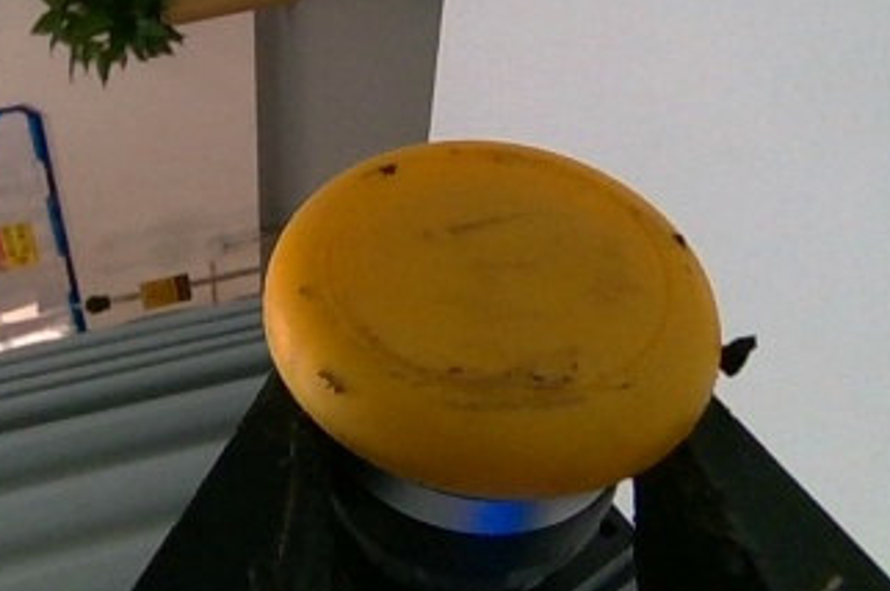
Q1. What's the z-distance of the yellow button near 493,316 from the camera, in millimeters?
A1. 80 millimeters

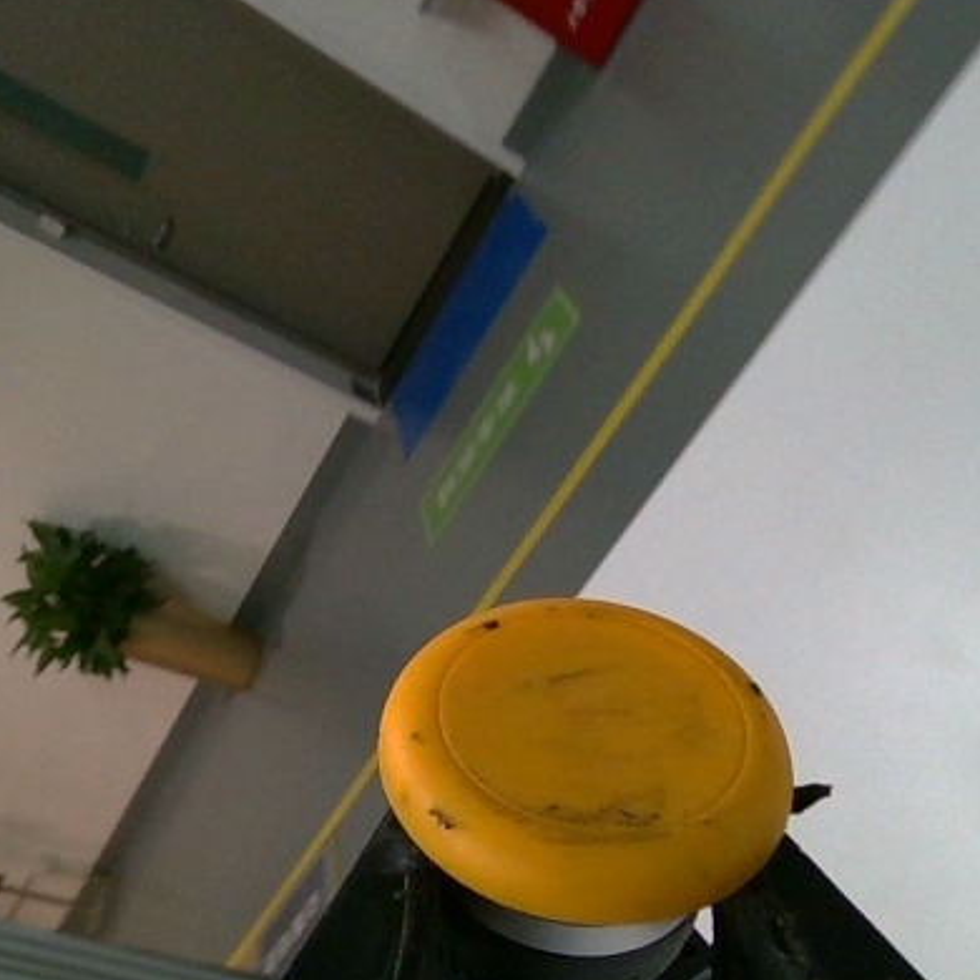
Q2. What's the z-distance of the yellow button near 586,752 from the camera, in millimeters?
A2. 83 millimeters

